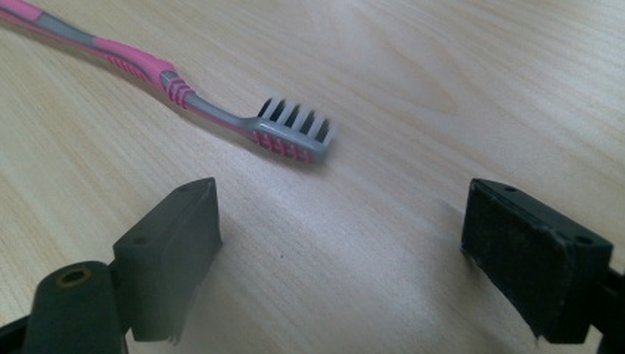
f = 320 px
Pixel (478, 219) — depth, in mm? 82
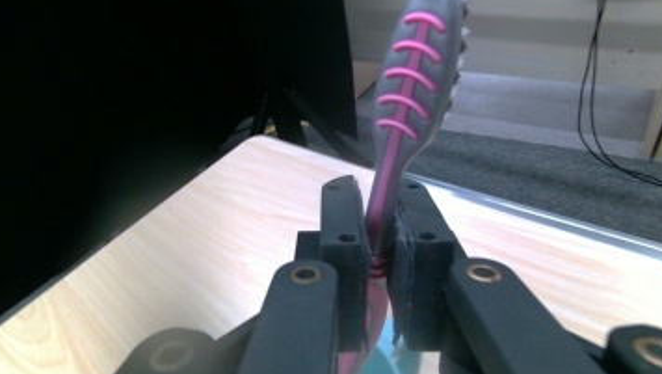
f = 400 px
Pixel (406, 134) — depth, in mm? 83
